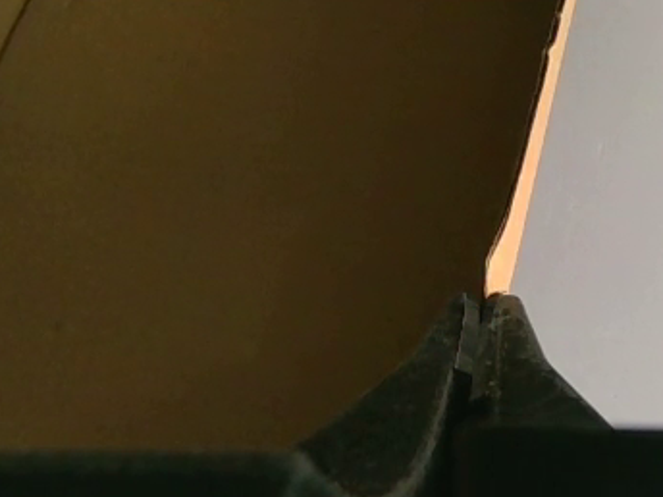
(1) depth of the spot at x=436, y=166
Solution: 0.179 metres.
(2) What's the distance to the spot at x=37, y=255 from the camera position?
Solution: 0.190 metres.
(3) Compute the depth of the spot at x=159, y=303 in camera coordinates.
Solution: 0.183 metres.
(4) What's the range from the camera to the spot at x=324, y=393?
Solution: 0.174 metres.
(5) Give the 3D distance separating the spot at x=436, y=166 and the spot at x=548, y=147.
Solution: 0.446 metres.
